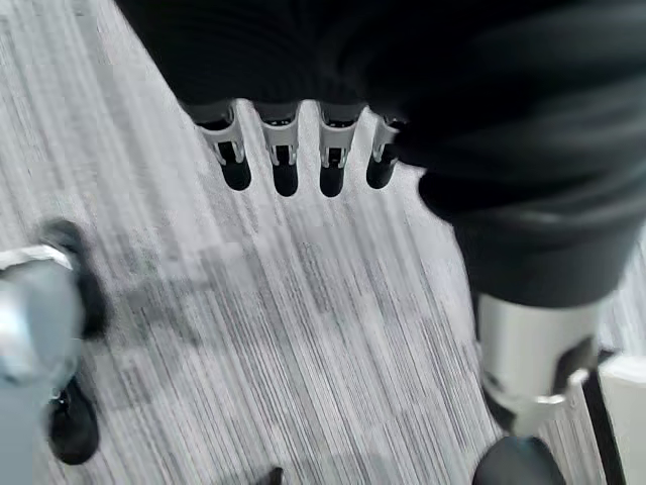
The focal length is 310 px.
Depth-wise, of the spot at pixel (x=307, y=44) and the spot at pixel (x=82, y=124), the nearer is the spot at pixel (x=307, y=44).
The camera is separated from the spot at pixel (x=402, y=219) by 660 mm.
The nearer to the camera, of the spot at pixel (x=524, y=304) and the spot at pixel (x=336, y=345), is the spot at pixel (x=524, y=304).
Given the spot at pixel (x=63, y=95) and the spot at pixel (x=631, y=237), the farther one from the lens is the spot at pixel (x=63, y=95).
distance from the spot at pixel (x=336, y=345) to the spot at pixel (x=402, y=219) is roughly 290 mm
